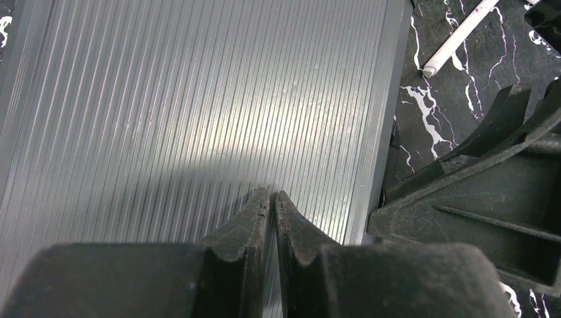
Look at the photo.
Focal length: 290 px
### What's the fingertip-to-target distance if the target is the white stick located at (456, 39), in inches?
10.2 inches

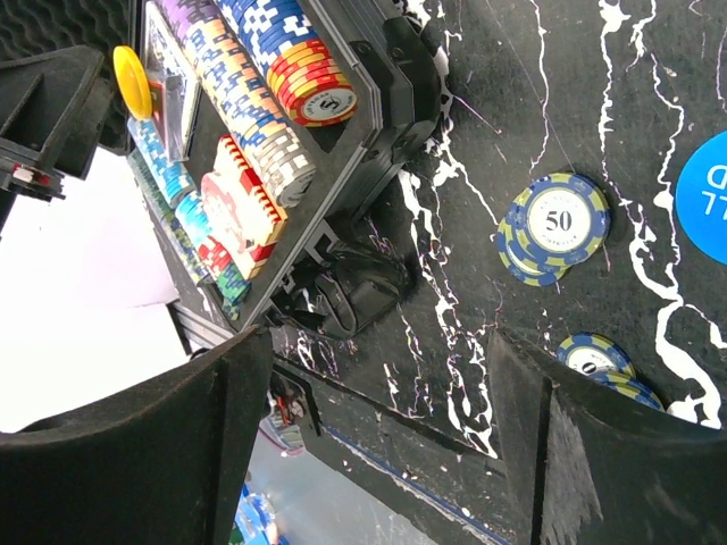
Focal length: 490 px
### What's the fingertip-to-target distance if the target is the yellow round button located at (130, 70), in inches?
11.8 inches

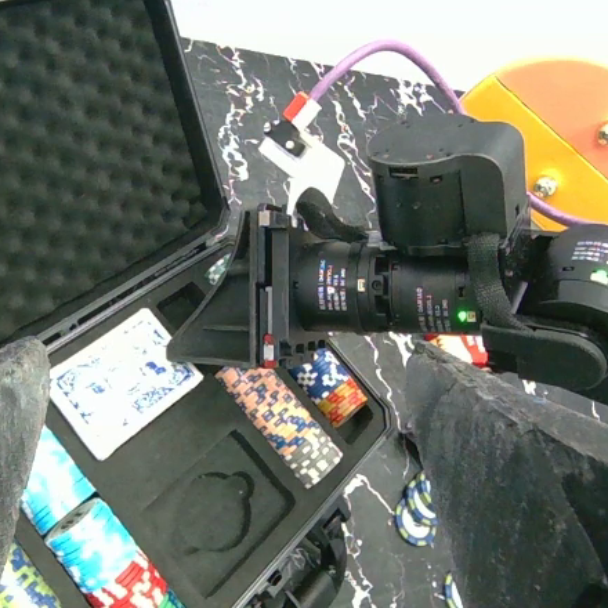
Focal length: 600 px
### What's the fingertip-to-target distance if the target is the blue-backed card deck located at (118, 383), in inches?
10.4 inches

